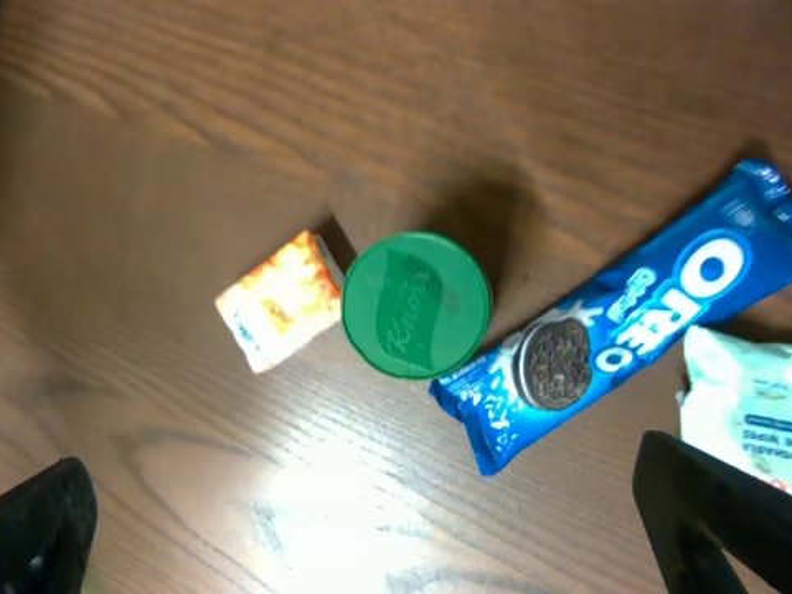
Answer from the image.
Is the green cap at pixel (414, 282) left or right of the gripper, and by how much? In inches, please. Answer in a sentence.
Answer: Lining my fingers up with the green cap at pixel (414, 282) takes a sideways move of 1.1 inches to the right.
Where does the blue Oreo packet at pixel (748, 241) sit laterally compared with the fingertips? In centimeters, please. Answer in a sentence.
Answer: I need to move sideways to line up with the blue Oreo packet at pixel (748, 241), and the move is 18.4 centimeters to the right.
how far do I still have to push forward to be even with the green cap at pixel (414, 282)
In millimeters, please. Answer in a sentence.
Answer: The fingertips would draw level with the green cap at pixel (414, 282) after a forward move of 144 millimeters.
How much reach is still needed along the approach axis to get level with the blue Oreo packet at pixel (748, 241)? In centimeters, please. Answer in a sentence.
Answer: The axial distance from the jaws to the blue Oreo packet at pixel (748, 241) is 16.4 centimeters.
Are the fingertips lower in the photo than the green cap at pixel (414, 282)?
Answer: Yes.
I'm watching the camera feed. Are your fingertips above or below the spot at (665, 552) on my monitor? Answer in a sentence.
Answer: In the photo, the fingertips are above the spot at (665, 552).
